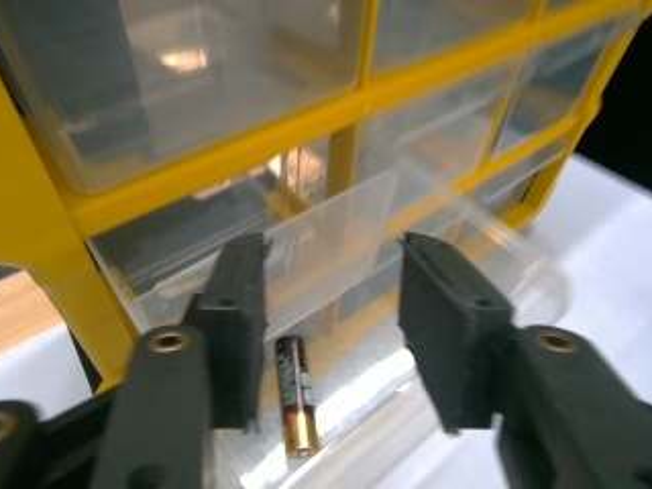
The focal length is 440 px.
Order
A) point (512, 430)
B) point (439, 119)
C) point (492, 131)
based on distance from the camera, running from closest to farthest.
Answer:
point (512, 430)
point (439, 119)
point (492, 131)

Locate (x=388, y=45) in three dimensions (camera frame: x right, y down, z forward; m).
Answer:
(0.024, -0.080, 0.179)

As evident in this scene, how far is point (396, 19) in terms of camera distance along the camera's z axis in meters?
0.17

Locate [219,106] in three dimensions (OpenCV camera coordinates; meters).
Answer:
(-0.035, -0.045, 0.142)

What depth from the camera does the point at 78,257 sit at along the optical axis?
0.13 metres

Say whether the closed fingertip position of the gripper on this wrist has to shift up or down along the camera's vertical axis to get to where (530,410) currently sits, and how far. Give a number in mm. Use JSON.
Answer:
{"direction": "down", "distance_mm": 18}

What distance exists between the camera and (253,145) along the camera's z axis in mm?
154

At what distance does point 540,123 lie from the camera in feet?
1.11

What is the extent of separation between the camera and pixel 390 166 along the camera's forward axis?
18.7 centimetres

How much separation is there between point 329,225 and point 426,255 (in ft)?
0.26

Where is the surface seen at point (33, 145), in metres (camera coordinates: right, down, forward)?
(-0.072, -0.024, 0.101)

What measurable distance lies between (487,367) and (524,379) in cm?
1.1

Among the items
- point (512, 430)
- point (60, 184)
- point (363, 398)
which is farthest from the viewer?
point (363, 398)

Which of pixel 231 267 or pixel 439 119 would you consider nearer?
pixel 231 267

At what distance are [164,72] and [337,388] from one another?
0.25m

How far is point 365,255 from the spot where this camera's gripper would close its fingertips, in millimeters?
91

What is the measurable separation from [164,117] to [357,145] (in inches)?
3.64

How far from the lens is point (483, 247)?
0.16 m

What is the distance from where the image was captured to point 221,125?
0.14 meters

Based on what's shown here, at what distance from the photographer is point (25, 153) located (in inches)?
3.92

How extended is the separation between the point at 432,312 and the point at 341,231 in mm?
94

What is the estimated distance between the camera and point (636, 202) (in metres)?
0.48

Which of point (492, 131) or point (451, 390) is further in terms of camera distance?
point (492, 131)

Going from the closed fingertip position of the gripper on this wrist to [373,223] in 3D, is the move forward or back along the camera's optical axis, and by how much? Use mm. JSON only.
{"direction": "forward", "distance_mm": 79}

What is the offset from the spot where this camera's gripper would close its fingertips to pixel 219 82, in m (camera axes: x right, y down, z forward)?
(-0.034, -0.058, 0.024)

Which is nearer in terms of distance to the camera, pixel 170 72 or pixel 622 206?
pixel 170 72
